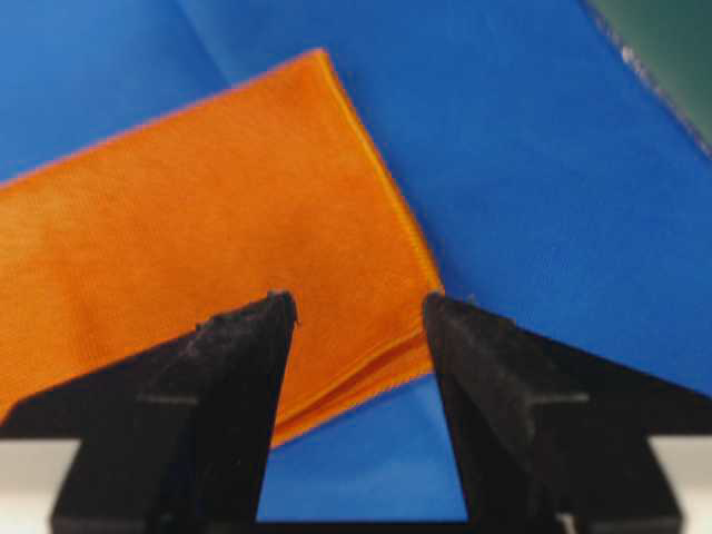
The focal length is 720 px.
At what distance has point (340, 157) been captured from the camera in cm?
30.8

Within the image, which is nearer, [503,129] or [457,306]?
[457,306]

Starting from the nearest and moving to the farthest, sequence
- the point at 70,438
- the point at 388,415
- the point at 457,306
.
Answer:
the point at 70,438
the point at 457,306
the point at 388,415

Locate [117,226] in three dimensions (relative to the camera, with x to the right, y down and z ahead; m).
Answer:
(-0.097, -0.021, 0.299)

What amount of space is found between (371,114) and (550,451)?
0.813 ft

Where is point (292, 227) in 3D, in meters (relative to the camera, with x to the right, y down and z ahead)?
(-0.025, -0.021, 0.299)

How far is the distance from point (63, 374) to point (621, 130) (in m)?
0.253

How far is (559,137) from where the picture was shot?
0.315 m

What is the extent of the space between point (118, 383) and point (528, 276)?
8.62 inches

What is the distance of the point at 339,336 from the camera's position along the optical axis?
28.3cm

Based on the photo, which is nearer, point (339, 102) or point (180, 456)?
point (180, 456)

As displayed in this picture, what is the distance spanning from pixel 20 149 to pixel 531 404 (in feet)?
0.943

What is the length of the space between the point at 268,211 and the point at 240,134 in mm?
39

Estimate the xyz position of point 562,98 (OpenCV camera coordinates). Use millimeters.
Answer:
(94, -80, 322)

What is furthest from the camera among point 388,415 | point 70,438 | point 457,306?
point 388,415

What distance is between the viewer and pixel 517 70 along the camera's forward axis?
327 millimetres

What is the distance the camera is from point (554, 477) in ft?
0.305

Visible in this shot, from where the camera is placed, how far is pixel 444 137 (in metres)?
0.316

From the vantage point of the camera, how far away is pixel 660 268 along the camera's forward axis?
294mm

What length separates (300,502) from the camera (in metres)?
0.265

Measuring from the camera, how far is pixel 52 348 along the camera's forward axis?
11.04 inches

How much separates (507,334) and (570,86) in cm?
23.5

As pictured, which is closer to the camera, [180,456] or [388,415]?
[180,456]
